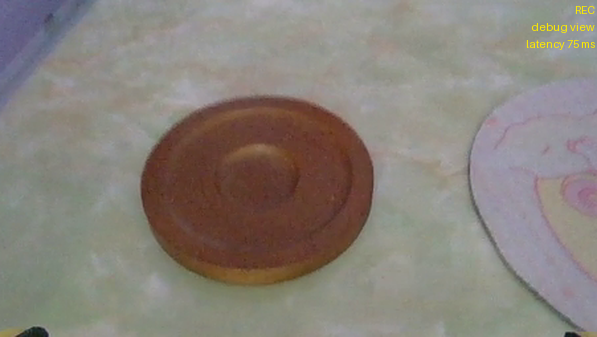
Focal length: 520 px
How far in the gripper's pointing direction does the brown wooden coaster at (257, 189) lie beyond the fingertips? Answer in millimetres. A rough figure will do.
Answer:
137 mm
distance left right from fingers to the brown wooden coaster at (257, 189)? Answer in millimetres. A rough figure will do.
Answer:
Left by 21 mm
